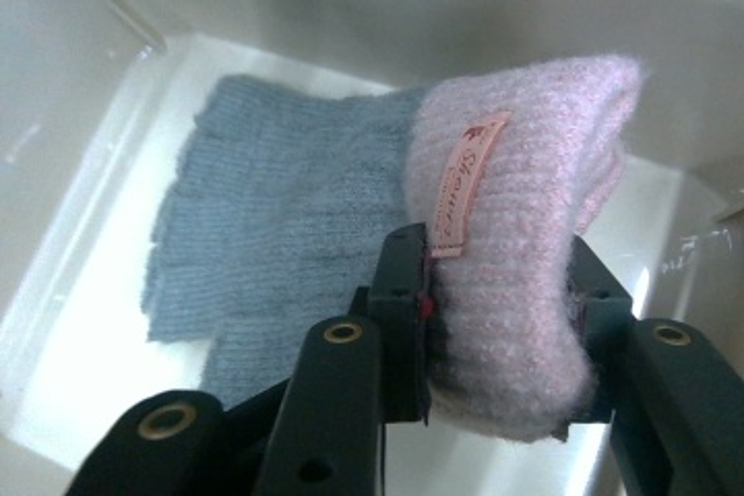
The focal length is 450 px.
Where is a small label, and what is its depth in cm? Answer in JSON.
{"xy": [463, 172], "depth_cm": 9.0}
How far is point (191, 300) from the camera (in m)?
0.130
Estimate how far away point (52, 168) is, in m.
0.173
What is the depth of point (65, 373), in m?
0.167
